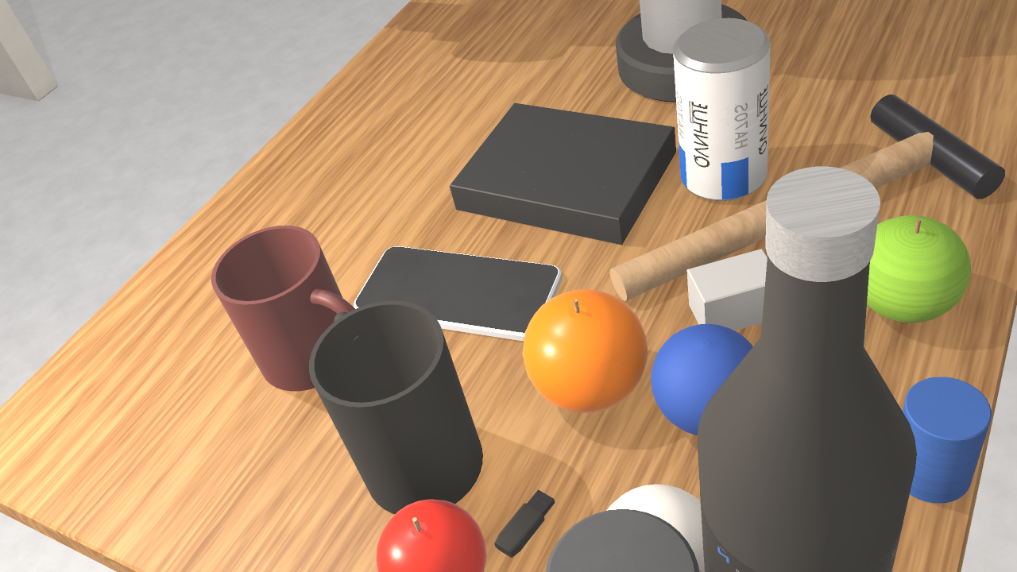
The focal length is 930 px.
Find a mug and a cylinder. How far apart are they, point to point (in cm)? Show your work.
Mug: pixel (407, 425), depth ≈ 50.2 cm
Cylinder: pixel (945, 436), depth ≈ 47.0 cm
Offset across the image ≈ 27.5 cm
Depth offset = 50.2 - 47.0 = 3.2 cm
Total distance = √(offset across the image² + depth offset²) = √(27.5² + 3.2²) = 27.7 cm
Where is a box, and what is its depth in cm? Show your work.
Location: (566, 171)
Edges: (478, 149), (655, 187)
Size in the image = √((655 - 478)² + (187 - 149)²) = 181 px
Physical size ≈ 15.0 cm
Depth = focal length · physical size / size in the image = 930 · 15.0 / 181 = 77.1 cm
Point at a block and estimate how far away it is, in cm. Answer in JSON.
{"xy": [728, 291], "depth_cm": 59.7}
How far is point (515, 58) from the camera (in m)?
0.907
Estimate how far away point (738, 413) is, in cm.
31.7
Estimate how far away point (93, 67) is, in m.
2.963
